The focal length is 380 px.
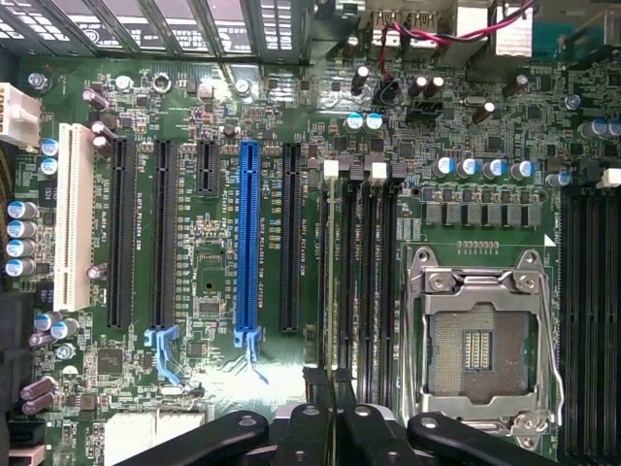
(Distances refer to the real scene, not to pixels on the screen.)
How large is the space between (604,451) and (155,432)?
0.224 metres

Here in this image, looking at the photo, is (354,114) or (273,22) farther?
(354,114)

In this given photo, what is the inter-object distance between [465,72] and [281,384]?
0.609 feet

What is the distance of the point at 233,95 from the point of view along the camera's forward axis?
0.192 metres

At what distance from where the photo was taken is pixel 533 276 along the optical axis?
0.633 feet

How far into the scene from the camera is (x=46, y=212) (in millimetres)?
186

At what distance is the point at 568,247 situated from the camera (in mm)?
196

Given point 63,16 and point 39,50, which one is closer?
point 63,16

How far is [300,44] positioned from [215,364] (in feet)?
0.522

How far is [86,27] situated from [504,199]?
0.701 ft

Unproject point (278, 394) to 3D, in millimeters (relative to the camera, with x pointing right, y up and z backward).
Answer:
(-15, -78, -190)

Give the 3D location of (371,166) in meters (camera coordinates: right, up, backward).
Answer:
(0.031, 0.036, -0.192)

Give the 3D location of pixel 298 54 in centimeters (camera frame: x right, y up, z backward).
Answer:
(-0.6, 8.9, -18.6)

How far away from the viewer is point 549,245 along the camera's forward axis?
19.8 centimetres

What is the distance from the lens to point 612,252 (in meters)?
0.196

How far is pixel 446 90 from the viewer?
197 mm

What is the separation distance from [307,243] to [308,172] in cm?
3.6

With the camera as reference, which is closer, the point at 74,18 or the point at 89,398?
the point at 74,18

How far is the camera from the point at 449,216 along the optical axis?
192 millimetres

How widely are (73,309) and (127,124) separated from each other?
92 mm

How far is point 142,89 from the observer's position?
190mm
